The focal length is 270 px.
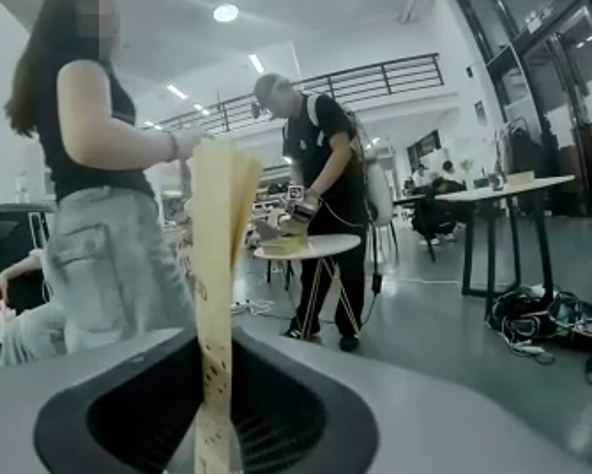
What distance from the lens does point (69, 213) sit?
0.386 m

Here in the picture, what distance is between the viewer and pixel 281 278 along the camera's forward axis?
324.2 cm

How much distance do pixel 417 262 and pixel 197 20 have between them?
6.153 meters

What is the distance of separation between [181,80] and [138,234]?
24.928 feet

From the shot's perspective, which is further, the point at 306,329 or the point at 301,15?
the point at 301,15

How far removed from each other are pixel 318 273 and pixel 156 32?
6.379 metres

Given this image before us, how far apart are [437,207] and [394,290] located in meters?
1.724

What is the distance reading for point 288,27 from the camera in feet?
17.092

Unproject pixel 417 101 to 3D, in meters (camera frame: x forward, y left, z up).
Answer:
(5.390, -2.774, 2.782)

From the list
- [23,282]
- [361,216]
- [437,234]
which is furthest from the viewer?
[437,234]

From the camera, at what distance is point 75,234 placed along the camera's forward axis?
0.375 m

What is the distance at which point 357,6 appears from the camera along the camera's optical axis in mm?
4848

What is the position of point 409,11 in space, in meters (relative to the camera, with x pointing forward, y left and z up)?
(4.769, -2.849, 4.747)

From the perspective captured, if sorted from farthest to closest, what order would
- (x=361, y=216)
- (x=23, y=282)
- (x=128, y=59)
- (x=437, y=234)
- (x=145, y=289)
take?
(x=128, y=59), (x=437, y=234), (x=361, y=216), (x=23, y=282), (x=145, y=289)

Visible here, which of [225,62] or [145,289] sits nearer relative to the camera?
[145,289]

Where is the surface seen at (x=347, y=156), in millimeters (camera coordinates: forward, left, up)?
(1283, -257, 380)

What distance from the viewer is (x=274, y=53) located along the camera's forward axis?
600.9 cm

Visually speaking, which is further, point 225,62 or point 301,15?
point 225,62

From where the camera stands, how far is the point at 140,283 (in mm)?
430

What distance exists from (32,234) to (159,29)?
5.966m

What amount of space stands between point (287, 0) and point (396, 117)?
11.346ft

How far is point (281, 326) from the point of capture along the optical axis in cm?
195.6

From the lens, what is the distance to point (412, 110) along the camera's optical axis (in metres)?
5.479
